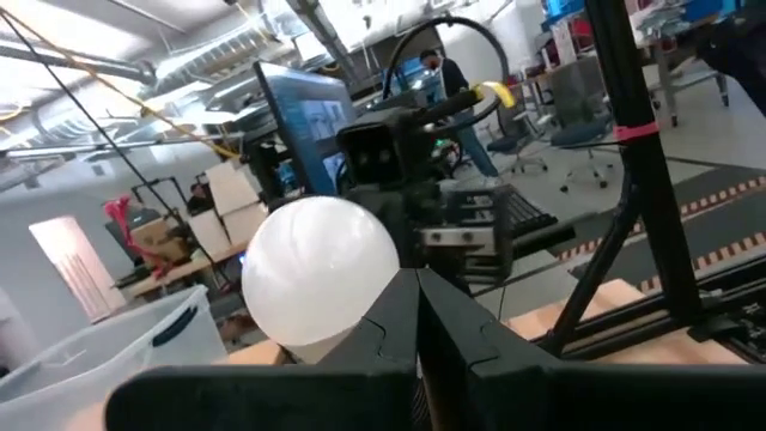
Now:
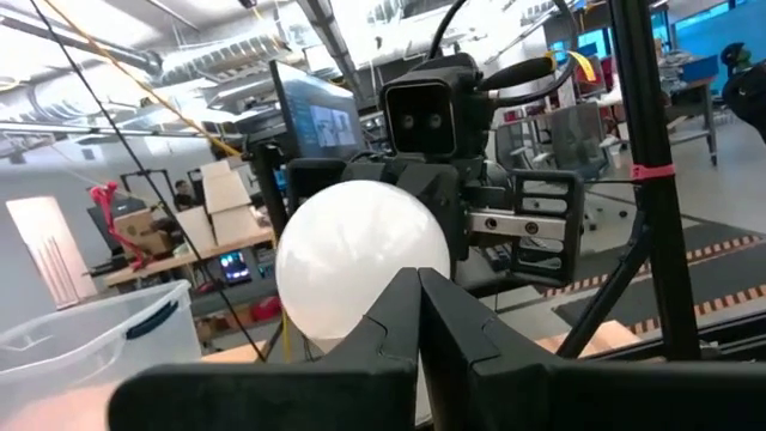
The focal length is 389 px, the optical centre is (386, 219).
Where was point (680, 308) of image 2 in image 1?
[676, 265]
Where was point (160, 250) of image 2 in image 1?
[179, 257]
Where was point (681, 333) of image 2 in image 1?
[680, 287]
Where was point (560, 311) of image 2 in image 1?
[576, 272]
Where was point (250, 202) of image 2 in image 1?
[259, 200]
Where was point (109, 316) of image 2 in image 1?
[137, 326]
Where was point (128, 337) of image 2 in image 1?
[154, 344]
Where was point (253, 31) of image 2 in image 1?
[240, 27]
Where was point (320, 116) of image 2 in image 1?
[311, 110]
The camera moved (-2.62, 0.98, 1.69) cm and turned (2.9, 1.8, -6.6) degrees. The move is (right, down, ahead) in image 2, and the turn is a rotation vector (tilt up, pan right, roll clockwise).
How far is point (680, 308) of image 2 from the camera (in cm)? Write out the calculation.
In image 1: (676, 265)
Lens distortion: small
Corrected for the turn = (676, 265) rotated by (-2.9, -1.8, 6.6) degrees = (652, 316)
Disparity in x = 652 - 680 = -28 px
Pixels from centre = 652 - 386 = 266 px
Depth = (focal length × move right - pixels from centre × move ahead) / disparity = (389 × (-2.62) - 266 × 1.69) / (-28) = (-1019.18 - 449.54) / (-28) = -1468.72 / (-28) = 52.5 cm
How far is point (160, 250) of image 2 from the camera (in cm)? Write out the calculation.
In image 1: (179, 257)
Lens distortion: small
Corrected for the turn = (179, 257) rotated by (-2.9, -1.8, 6.6) degrees = (158, 252)
Disparity in x = 158 - 160 = -2 px, too small to triangulate
Estimated depth ≈ 220.5 cm
